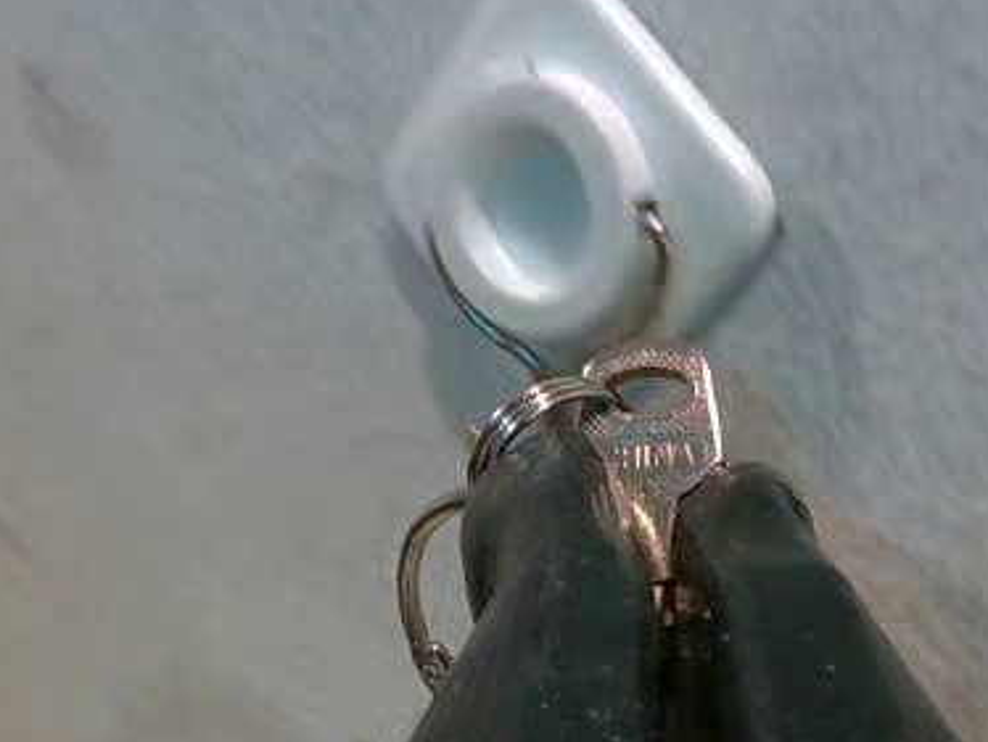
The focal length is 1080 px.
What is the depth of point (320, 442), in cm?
17.7
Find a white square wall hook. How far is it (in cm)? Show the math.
Position in the image: (571, 180)
Edge pixels: (452, 49), (697, 327)
Size in the image = sqrt((697 - 452)^2 + (327 - 49)^2) = 371 px
Actual size: about 4.6 cm
Depth = focal length * actual size / size in the image = 1080 * 4.6 / 371 = 13.4 cm
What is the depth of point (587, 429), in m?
0.120
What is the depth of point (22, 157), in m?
0.204
